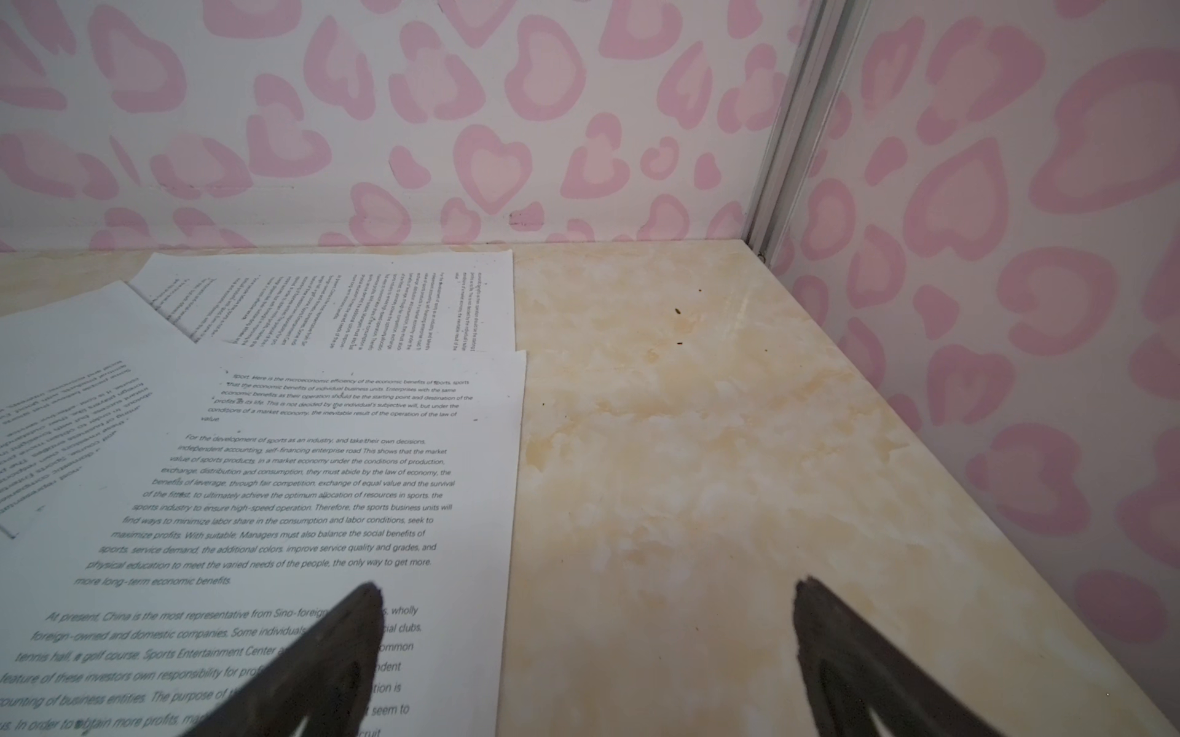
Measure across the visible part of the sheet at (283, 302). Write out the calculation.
Actual span ≈ 26.4 cm
Opposite edges: (151, 304), (513, 301)
Span in the image = √((513 - 151)² + (304 - 301)²) = 362 px
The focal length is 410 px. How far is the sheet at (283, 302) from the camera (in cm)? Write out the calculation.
Depth = focal length × actual span / span in the image = 410 × 26.4 / 362 = 29.9 cm
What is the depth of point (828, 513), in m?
0.219
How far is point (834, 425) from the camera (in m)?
0.263
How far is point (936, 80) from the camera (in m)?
0.298
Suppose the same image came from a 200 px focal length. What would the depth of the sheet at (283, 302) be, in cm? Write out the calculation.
Depth = focal length × actual span / span in the image = 200 × 26.4 / 362 = 14.6 cm
